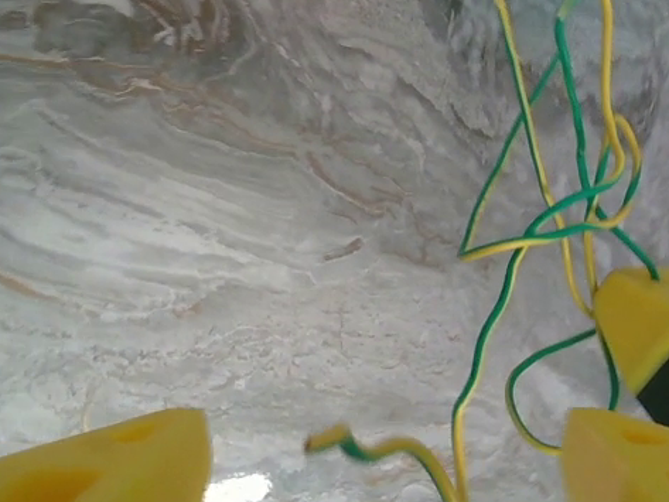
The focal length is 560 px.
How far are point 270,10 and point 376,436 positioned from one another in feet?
0.693

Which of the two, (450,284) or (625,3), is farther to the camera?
(625,3)

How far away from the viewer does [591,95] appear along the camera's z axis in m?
0.401

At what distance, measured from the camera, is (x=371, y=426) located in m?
0.280

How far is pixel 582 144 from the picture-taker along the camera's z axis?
37.6 centimetres

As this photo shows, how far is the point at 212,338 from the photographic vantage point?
0.770 ft

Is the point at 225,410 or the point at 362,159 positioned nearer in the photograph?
the point at 225,410

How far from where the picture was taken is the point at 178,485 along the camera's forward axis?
8.5 centimetres

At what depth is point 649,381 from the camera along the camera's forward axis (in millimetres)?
172

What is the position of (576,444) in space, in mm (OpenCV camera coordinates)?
(38, 30, 85)

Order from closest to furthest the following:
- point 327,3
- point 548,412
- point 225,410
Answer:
point 225,410
point 327,3
point 548,412

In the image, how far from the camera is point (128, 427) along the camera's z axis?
8.5 cm

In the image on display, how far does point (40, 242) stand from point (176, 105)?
73mm

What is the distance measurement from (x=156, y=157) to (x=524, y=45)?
0.257 m

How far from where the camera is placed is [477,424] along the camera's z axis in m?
0.324

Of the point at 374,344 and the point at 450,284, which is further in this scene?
the point at 450,284

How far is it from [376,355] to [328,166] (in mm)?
98

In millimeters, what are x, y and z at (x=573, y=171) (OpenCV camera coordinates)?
(172, -57, 386)

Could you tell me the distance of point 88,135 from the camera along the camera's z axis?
0.685 feet

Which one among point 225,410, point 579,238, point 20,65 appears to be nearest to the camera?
point 20,65

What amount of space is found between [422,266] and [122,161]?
16.0cm

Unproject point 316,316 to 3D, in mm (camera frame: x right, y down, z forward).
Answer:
(-8, 30, 263)

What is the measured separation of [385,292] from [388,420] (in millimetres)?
66
